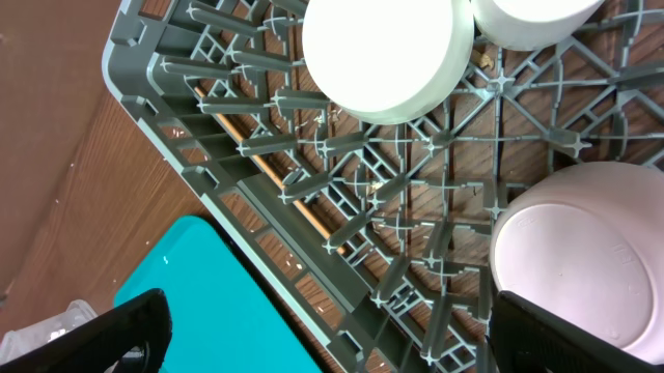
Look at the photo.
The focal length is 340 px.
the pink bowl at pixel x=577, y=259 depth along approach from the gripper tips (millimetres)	74
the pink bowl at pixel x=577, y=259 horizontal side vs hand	right
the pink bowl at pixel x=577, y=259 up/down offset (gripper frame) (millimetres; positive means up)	-38
